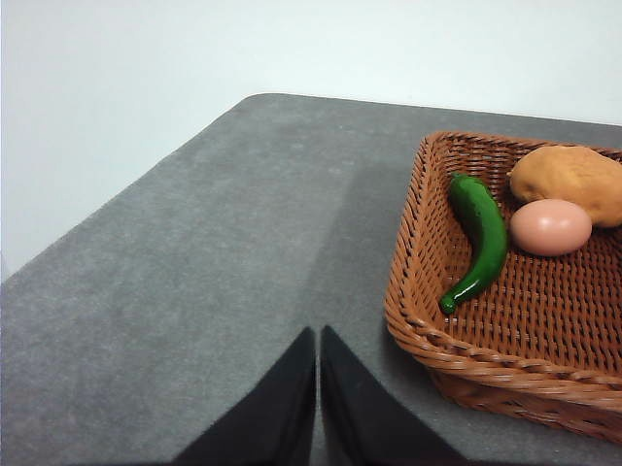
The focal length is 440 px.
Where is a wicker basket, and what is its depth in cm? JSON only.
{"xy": [428, 335], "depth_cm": 20.3}
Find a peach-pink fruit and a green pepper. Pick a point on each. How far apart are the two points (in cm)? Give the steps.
Peach-pink fruit: at (551, 225), depth ~ 32.4 cm
Green pepper: at (480, 233), depth ~ 33.0 cm
Gap in the image plane ~ 5.0 cm
Depth gap = 33.0 - 32.4 = 0.6 cm
Straight-line distance = sqrt(gap in the image plane**2 + depth gap**2) = sqrt(5.0**2 + 0.6**2) = 5.0 cm
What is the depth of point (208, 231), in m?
0.376
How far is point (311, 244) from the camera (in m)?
0.366
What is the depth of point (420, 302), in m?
0.247
